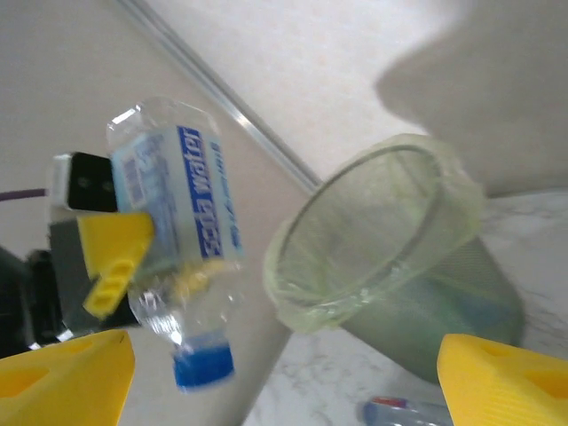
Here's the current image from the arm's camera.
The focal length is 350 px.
### Is the Euclidean distance from the gripper fingertips to the blue label at (190, 138) greater than 60 millimeters?
yes

### As pictured, is the blue cap at (198, 368) to the left or the right of the gripper fingers?
left

### As the frame is displayed, does the blue cap at (198, 368) sit down or up from the blue label at (190, 138)?
down

